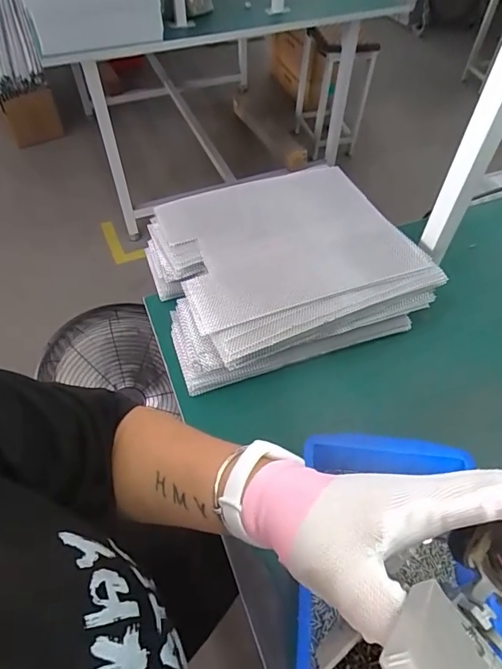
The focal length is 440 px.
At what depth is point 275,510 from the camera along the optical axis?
25.4 cm

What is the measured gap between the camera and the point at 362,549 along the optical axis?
0.695 ft

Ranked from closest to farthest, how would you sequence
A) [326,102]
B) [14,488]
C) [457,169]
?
[14,488] < [457,169] < [326,102]

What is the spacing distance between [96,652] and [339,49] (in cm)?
183.3

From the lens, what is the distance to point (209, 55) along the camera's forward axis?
217.7cm

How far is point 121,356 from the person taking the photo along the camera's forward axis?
3.709 ft

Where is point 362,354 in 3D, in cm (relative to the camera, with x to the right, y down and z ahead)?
(16.2, 2.9, 63.8)

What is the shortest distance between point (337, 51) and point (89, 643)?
6.050 feet

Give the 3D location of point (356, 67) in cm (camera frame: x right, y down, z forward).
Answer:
(41.1, -104.2, 170.7)

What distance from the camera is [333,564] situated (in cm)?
20.9

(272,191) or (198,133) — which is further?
(198,133)

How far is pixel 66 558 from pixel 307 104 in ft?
7.409

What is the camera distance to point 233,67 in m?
2.265

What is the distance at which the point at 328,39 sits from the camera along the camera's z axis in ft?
5.005

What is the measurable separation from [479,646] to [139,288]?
1767 millimetres

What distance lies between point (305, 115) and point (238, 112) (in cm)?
43.0

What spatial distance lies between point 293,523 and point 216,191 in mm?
582

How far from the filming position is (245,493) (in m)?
0.275

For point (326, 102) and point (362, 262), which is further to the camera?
point (326, 102)

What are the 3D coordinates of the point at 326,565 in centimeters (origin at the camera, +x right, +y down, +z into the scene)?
(3.6, 11.1, 21.0)

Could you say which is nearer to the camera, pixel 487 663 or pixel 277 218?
pixel 487 663

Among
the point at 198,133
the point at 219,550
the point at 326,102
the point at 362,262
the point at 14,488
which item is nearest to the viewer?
the point at 14,488

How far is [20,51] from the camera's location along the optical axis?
1729 mm
